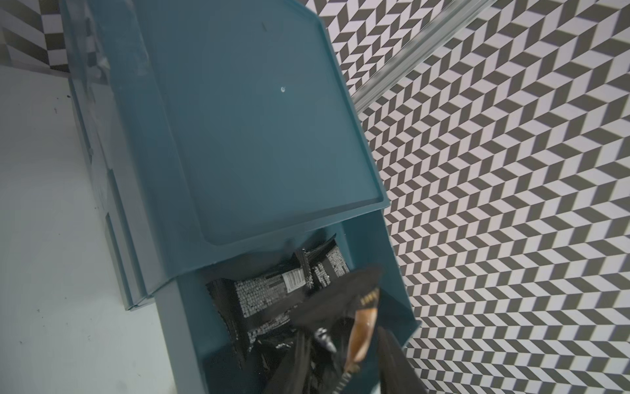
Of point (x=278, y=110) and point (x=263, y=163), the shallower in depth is point (x=263, y=163).
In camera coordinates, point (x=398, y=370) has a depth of 3 inches.
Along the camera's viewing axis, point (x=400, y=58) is 18 inches out.
